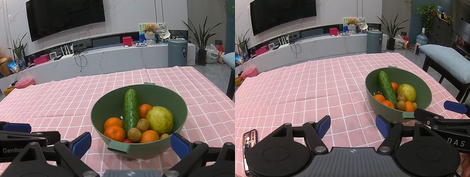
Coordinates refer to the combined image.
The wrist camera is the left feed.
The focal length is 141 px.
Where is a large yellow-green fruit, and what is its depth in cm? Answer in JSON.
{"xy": [159, 121], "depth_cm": 28.2}
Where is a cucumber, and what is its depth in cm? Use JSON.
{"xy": [131, 112], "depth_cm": 31.2}
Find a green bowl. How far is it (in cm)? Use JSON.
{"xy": [177, 96], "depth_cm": 30.8}
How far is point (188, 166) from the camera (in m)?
0.062
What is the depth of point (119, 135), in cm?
26.1
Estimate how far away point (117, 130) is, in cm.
26.5
